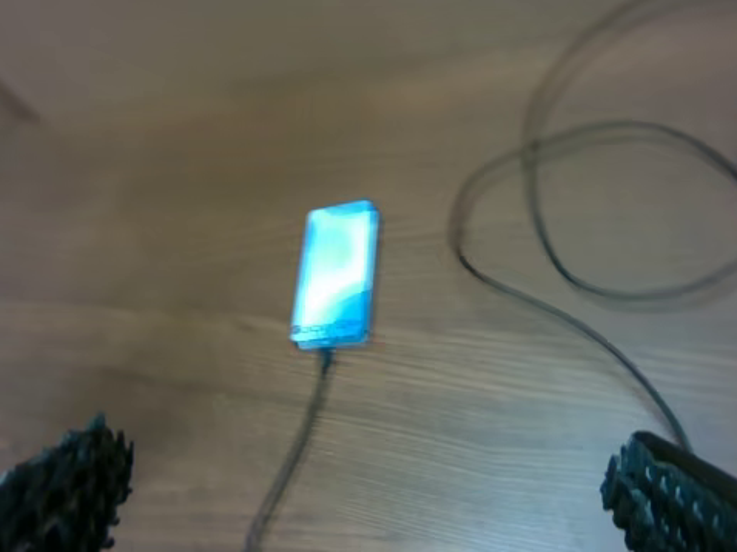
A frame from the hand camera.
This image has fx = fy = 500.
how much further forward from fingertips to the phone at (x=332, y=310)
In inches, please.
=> ~13.4 inches
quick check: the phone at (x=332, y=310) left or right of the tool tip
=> left
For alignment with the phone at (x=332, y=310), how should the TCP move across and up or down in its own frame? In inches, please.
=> 1.9 inches left, then 6.2 inches down
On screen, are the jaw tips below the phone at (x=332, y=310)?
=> yes
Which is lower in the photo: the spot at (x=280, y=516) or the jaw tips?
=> the spot at (x=280, y=516)
